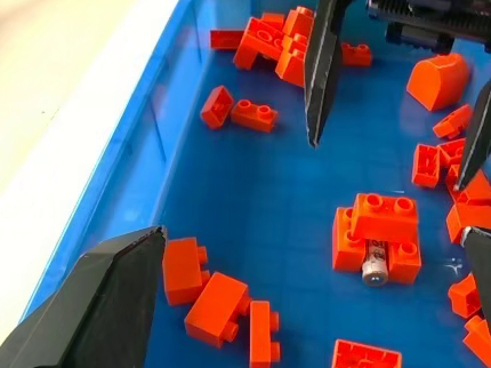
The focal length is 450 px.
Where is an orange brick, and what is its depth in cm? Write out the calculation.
Location: (224, 298)
Endpoints: (203, 340), (234, 279)
Span in pixels = √((234 - 203)² + (340 - 279)²) = 68 px
True span ≈ 3.1 cm
Distance = focal length · true span / span in pixels = 450 · 3.1 / 68 = 20.5 cm
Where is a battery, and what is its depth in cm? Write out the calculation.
Location: (376, 261)
Endpoints: (375, 240), (375, 286)
Span in pixels = 286 - 240 = 46 px
True span ≈ 2.3 cm
Distance = focal length · true span / span in pixels = 450 · 2.3 / 46 = 22.5 cm
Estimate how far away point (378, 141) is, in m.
0.307
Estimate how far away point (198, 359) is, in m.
0.201
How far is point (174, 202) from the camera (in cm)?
26.3
